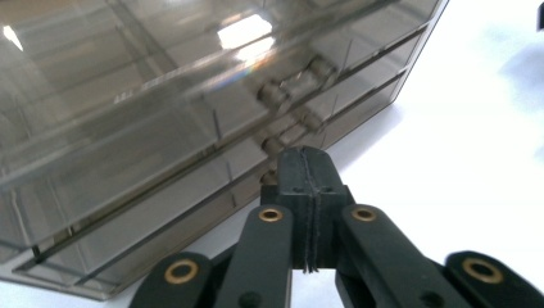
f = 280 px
Tell me the distance from the camera to the surface at (403, 26). [cm]
Answer: approximately 14.7 cm
how far away is the surface at (186, 159) from the camera in this shot
[cm]
Answer: approximately 10.6 cm
Is the surface at (431, 256) nearer to the camera than the surface at (499, 180), or the other way round?
Answer: the surface at (431, 256)
How far into the scene is the surface at (30, 240), counting from the camera in cm?
Answer: approximately 8.4 cm
